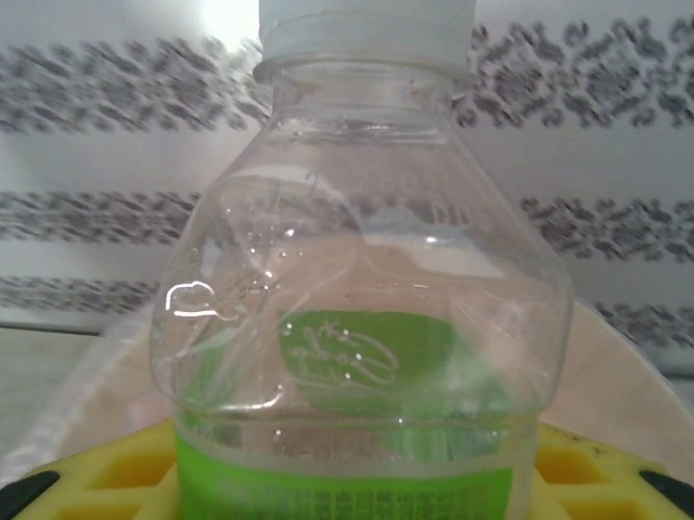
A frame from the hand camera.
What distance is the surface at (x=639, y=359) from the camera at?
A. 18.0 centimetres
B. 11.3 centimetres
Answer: A
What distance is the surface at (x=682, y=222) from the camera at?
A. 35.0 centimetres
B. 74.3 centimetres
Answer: A
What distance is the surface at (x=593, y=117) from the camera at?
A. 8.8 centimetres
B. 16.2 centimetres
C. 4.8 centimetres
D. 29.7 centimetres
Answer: D
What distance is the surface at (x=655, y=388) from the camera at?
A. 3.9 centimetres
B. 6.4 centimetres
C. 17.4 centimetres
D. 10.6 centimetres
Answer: C
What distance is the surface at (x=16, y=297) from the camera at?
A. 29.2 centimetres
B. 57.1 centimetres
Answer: B
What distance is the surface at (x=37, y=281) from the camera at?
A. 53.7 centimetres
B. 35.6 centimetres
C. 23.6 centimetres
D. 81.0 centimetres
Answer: A
